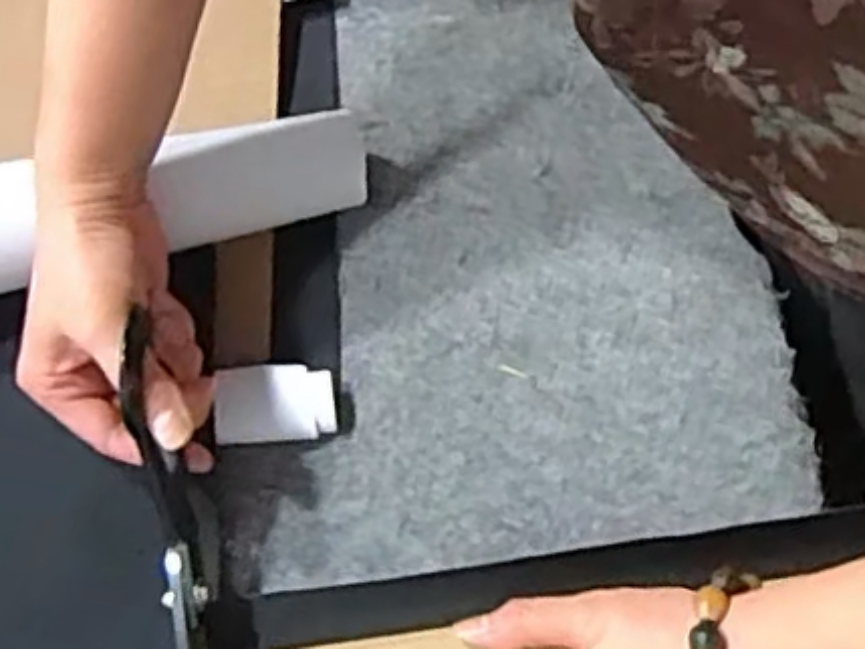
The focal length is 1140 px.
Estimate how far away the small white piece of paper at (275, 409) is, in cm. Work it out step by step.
Edge pixels: (213, 406), (335, 400)
Real size ≈ 6.0 cm
Size in the image = √((335 − 213)² + (406 − 400)²) = 122 px
Depth = focal length × real size / size in the image = 1140 × 6.0 / 122 = 56.1 cm
